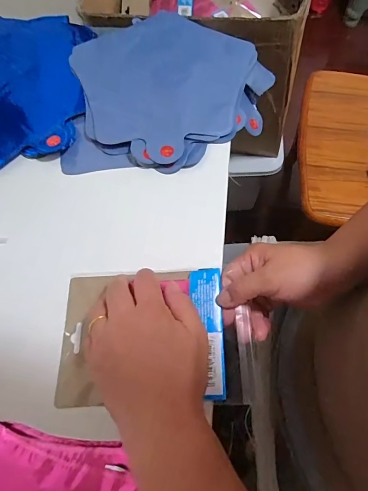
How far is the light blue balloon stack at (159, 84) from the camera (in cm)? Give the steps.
Edges: (74, 74), (273, 74)
True size ≈ 26.1 cm
Size in pixels = 273 - 74 = 199 px
Focal length ≈ 330 px
Distance from the camera = focal length * true size / size in pixels = 330 * 26.1 / 199 = 43.3 cm
